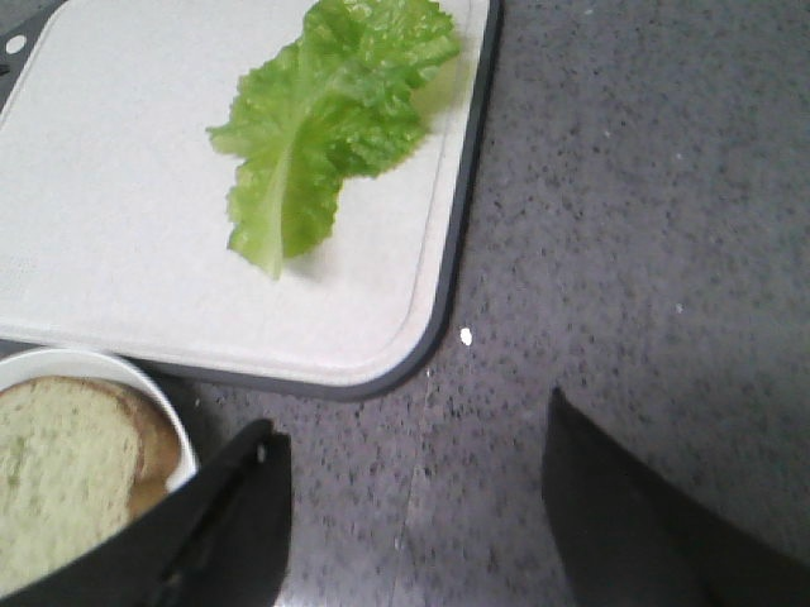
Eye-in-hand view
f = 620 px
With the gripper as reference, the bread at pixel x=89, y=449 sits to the left.
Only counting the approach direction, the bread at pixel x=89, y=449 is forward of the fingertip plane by 12.1cm.
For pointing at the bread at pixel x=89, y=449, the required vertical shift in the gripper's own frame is down.
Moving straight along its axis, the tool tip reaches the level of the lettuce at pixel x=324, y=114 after 21.5cm.
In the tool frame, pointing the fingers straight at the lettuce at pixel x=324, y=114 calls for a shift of 4.2cm left and 4.4cm up.
